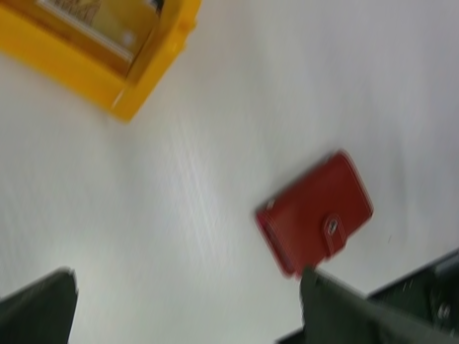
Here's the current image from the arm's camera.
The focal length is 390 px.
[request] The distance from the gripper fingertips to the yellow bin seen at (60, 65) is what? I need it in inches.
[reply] 6.8
